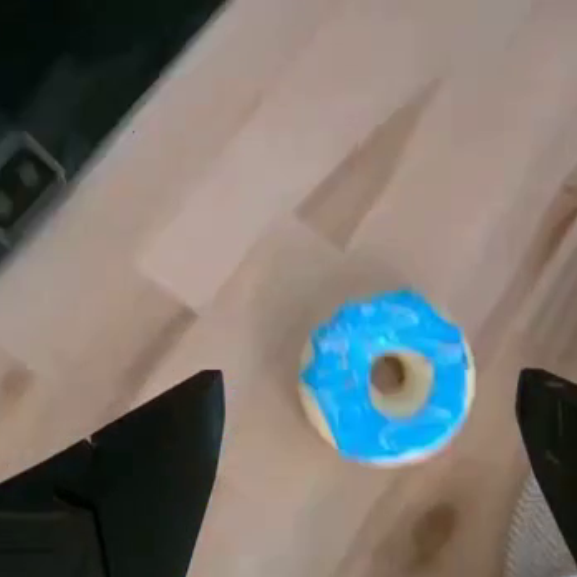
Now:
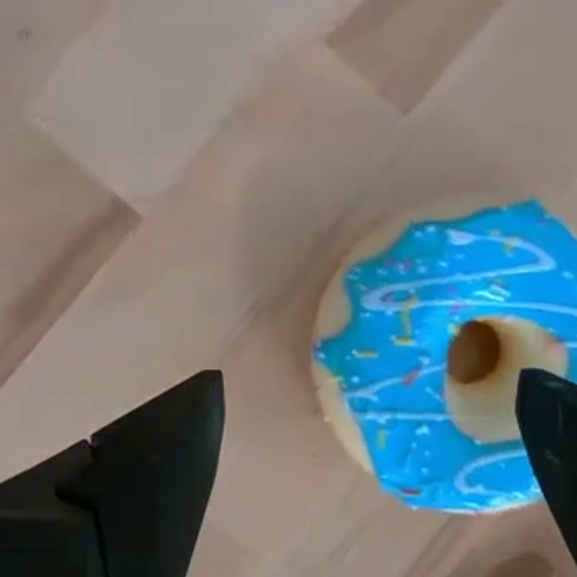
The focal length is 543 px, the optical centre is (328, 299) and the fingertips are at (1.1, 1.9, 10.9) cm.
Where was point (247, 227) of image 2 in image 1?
[257, 317]
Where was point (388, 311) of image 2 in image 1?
[334, 351]
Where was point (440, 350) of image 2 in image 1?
[364, 369]
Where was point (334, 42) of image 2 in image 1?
[299, 214]
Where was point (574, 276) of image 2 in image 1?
[430, 325]
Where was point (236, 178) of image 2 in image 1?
[249, 290]
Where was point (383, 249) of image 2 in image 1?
[329, 319]
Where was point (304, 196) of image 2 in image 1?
[287, 297]
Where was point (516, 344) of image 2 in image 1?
[407, 365]
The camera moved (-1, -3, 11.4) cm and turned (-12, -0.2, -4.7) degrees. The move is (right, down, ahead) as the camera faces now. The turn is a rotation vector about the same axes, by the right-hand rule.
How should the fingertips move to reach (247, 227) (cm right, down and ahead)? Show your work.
Same point in image 1: (257, 317)
Lens distortion: small, but the point shifts too little to triangulate reliably
Depth by eye ≈ 15.0 cm
Right of the camera = (x - centre x) · depth / focal length = (247 - 328) · 15.0 / 543 = -2.2 cm
Down from the camera = (y - centre y) · depth / focal length = (227 - 299) · 15.0 / 543 = -2.0 cm
From the fingertips = (right, down, depth) - fingertips = (-2.2, -2.0, 15.0) - (1.1, 1.9, 10.9) = (-3.3, -3.9, 4.1) cm
Would closing now pinch that exact spot? no
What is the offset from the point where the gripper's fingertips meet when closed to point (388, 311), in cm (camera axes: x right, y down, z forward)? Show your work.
Same point in image 1: (334, 351)
Lens distortion: small
Without the rotation = (334, 351) rotated by (12, 0.2, 4.7) degrees = (336, 237)
Disparity in y = 237 - 311 = -74 px
Pixels from centre = 237 - 299 = -62 px
Depth = (focal length · move down - pixels from centre · move ahead) / disparity = (543 · (-3) - (-62) · 11.4) / (-74) = (-1629 - (-706.8)) / (-74) = -922.2 / (-74) = 12.5 cm
Right of the camera = (x - centre x) · depth / focal length = (388 - 328) · 12.5 / 543 = 1.4 cm
Down from the camera = (y - centre y) · depth / focal length = (311 - 299) · 12.5 / 543 = 0.3 cm
From the fingertips = (right, down, depth) - fingertips = (1.4, 0.3, 12.5) - (1.1, 1.9, 10.9) = (0.3, -1.6, 1.6) cm
Would closing now pinch that exact spot? no
